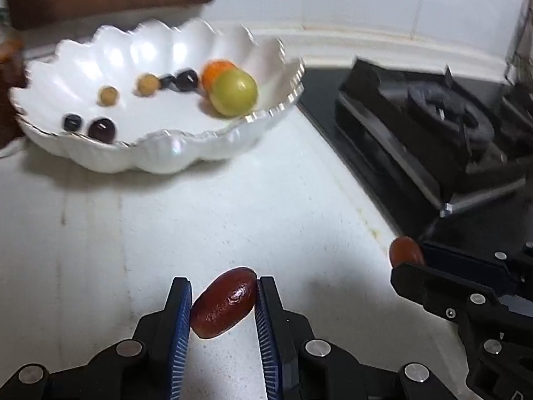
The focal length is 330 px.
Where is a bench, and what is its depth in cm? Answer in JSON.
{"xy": [13, 268], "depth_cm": 20.7}
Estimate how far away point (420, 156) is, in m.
0.260
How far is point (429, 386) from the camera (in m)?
0.055
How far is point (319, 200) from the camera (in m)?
0.264
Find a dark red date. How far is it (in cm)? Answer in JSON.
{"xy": [225, 310], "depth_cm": 11.4}
